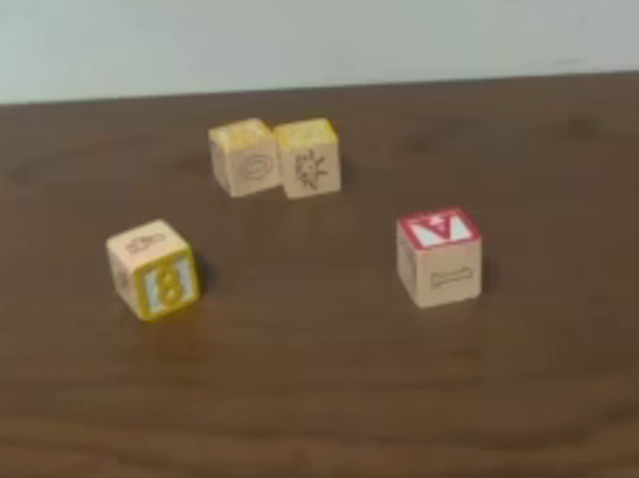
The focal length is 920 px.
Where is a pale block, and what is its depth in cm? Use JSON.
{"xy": [246, 150], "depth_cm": 48.3}
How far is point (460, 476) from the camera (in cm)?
31.4
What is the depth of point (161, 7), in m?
0.594
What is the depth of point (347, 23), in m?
0.587
